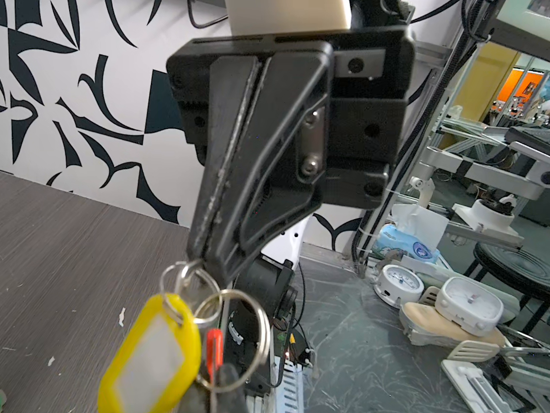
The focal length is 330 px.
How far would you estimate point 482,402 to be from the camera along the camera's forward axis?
1.934ft

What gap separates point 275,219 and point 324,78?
0.051 meters

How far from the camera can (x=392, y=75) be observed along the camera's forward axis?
0.464ft

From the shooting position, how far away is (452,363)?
0.640 m

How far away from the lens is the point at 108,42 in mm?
629

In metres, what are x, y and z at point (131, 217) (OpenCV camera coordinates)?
(-0.322, 0.023, 0.697)

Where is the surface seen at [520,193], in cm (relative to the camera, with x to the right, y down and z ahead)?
(44.6, -2.4, 72.9)

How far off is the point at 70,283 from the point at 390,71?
1.783 ft

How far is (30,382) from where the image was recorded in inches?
14.07

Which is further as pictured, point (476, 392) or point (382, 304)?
point (382, 304)

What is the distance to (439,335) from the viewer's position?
657 millimetres

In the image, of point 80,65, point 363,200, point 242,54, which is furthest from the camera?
point 80,65

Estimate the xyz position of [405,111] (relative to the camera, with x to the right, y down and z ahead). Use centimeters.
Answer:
(5.0, -3.6, 14.6)

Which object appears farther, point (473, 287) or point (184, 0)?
point (473, 287)

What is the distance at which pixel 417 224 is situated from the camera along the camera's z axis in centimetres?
90.6

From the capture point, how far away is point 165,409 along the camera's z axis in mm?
81

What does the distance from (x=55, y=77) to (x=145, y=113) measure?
215mm

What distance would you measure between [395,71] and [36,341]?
0.498 meters

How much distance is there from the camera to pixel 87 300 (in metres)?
0.480

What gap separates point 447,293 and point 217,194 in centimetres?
69.0

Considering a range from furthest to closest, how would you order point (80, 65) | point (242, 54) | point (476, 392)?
point (80, 65) → point (476, 392) → point (242, 54)

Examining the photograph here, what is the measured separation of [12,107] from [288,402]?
0.807 m

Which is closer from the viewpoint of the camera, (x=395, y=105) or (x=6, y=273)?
(x=395, y=105)
